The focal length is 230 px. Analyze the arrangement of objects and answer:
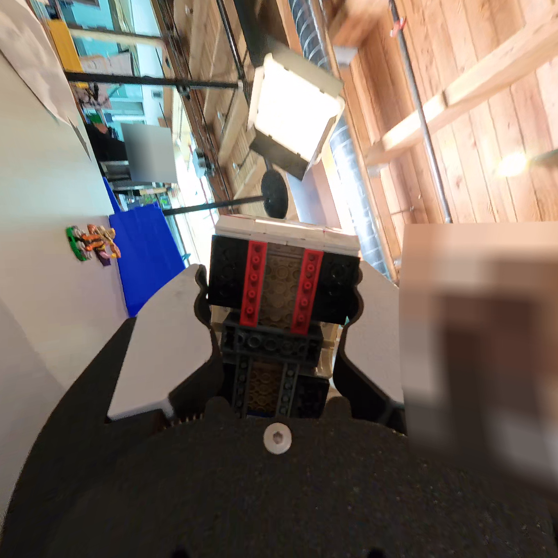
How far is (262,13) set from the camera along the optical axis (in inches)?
103.28

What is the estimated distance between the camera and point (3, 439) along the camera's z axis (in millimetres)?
76

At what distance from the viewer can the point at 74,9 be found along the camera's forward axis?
15.684 ft

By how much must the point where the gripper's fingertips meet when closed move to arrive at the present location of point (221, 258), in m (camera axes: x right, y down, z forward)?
(-0.025, 0.001, -0.037)

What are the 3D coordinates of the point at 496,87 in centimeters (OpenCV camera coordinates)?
(151.4, -133.2, 163.0)

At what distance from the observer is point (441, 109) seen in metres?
1.739

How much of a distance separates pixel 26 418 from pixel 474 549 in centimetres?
13.7

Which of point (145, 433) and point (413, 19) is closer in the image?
point (145, 433)

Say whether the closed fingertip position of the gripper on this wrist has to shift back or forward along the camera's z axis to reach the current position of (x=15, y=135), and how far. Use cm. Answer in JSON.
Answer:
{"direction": "forward", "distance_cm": 2.2}

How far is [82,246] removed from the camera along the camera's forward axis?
0.208m

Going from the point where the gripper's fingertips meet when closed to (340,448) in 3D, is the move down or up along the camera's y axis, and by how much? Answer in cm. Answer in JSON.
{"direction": "down", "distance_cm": 4.5}

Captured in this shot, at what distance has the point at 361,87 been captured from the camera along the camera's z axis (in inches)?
104.09

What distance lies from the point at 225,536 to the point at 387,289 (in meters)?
0.092

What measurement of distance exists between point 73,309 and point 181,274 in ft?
0.382

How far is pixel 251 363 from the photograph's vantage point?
113mm

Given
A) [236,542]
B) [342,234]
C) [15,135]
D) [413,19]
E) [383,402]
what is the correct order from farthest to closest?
[413,19], [15,135], [342,234], [383,402], [236,542]

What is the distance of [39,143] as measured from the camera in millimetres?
212

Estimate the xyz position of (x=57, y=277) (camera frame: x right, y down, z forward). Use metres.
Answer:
(-0.149, -0.001, 0.158)

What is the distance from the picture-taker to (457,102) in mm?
1660

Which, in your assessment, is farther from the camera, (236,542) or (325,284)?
(325,284)

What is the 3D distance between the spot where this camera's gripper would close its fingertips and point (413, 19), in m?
3.183

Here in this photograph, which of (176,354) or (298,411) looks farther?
(298,411)

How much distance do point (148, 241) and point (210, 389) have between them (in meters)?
0.464

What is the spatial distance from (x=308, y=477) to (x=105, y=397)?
2.12 inches

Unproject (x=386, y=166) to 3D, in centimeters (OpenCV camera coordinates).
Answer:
(121.2, -126.5, 263.6)

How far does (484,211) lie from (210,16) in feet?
21.114

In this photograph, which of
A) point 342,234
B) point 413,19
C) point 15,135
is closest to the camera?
point 342,234
